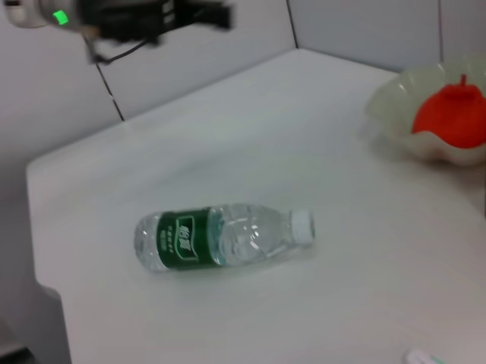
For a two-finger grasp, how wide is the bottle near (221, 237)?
approximately 6.0cm
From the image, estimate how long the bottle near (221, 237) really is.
approximately 18.2cm
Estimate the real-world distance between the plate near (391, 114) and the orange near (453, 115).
approximately 9.5cm
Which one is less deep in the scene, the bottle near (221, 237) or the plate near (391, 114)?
the bottle
